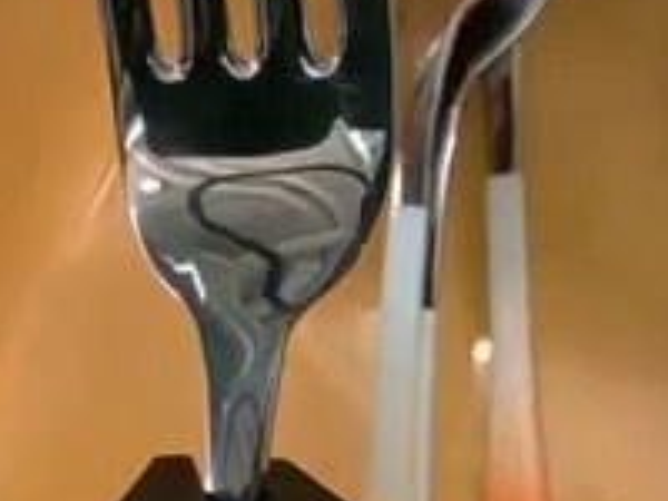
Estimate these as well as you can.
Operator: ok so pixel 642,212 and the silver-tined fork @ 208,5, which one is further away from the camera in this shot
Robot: pixel 642,212
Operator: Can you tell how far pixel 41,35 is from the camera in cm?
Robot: 14.0
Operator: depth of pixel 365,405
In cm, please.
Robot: 16.4
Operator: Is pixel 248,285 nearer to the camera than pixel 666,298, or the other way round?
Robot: pixel 248,285
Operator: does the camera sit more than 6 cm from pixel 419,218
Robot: Yes.
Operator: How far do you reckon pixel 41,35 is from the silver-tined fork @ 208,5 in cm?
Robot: 5.4
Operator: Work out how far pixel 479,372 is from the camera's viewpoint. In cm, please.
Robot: 15.5
